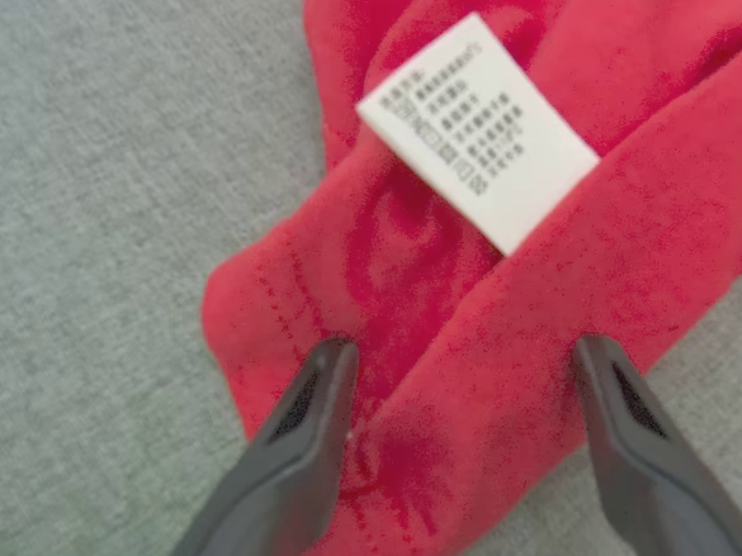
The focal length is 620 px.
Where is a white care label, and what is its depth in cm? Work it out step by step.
Position in the image: (454, 112)
Opposite edges: (411, 58), (553, 206)
Span in pixels = sqrt((553 - 411)^2 + (206 - 58)^2) = 205 px
Physical span ≈ 3.2 cm
Depth = focal length * physical span / span in pixels = 620 * 3.2 / 205 = 9.7 cm
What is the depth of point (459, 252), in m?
0.106
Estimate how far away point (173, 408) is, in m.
0.095
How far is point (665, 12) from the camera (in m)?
0.132
